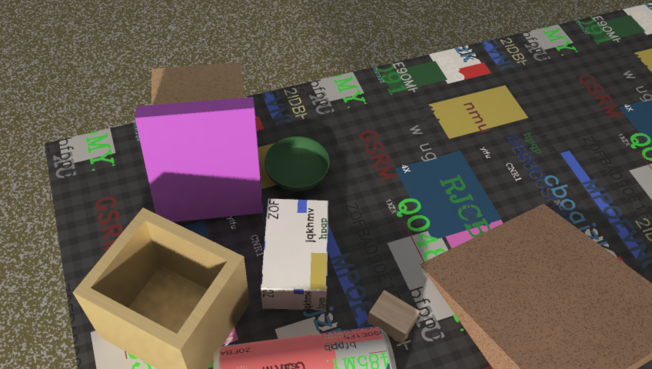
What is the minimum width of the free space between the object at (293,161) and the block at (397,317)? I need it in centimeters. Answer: 12.0 centimetres
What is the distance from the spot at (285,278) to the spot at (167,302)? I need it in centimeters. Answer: 9.8 centimetres
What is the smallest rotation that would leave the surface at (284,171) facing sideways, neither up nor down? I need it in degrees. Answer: 90 deg
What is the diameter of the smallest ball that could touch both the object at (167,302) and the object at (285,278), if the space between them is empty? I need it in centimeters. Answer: 1.1 centimetres
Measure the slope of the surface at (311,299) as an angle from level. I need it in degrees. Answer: 90 deg
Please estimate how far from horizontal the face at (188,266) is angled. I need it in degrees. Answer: 90 deg
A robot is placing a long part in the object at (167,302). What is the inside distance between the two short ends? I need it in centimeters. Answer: 7.1 centimetres
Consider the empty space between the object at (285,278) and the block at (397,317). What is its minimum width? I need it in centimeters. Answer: 3.5 centimetres
